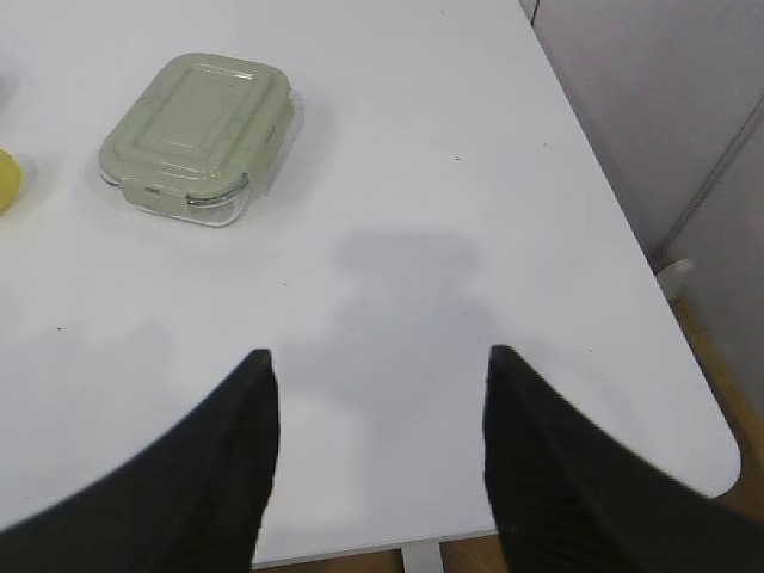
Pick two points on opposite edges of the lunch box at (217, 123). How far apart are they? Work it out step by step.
True size ≈ 14.1 cm
Edges: (147, 210), (265, 64)
Size in the image = √((265 - 147)² + (210 - 64)²) = 188 px
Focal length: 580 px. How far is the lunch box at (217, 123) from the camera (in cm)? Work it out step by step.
Depth = focal length · true size / size in the image = 580 · 14.1 / 188 = 43.5 cm
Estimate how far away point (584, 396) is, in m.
0.36
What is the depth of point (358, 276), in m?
0.40
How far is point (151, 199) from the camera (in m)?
0.39
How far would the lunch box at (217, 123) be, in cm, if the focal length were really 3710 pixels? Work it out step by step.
Depth = focal length · true size / size in the image = 3710 · 14.1 / 188 = 278.2 cm
